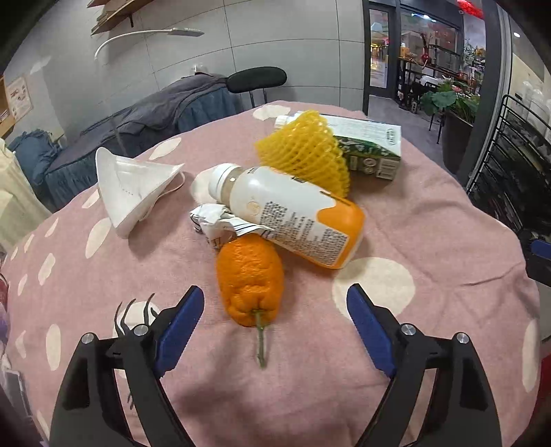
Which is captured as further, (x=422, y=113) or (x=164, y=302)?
(x=422, y=113)

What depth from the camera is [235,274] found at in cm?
13.0

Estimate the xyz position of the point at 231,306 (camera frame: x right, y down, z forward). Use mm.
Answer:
(-30, 51, 132)

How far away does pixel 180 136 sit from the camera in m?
0.337

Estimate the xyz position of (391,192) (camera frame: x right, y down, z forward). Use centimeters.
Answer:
(11.9, -4.0, 19.5)

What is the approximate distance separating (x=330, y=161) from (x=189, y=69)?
1.364 meters

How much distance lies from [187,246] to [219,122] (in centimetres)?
26.1

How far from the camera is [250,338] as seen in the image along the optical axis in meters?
0.128

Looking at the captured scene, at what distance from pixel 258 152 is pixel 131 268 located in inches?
6.90

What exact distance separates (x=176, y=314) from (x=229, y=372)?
2.28 inches

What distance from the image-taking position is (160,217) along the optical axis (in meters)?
0.208

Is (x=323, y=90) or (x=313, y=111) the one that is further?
(x=323, y=90)

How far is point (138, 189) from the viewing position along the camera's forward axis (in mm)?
222

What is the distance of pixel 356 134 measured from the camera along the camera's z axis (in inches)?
6.77

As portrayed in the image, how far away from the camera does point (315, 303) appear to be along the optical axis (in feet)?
0.511

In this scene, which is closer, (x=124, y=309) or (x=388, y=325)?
(x=388, y=325)

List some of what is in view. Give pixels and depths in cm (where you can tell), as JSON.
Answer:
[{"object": "black chair", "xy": [257, 81], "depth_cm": 90.2}, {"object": "grey-blue covered table", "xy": [145, 124], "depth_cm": 55.6}, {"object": "yellow foam net", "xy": [307, 151]}, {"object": "orange citrus fruit", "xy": [250, 279], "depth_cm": 12.9}, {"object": "pink dotted tablecloth", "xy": [430, 220], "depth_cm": 16.4}, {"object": "white face mask", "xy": [134, 189], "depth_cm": 22.0}]

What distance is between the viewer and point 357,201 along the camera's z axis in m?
0.211
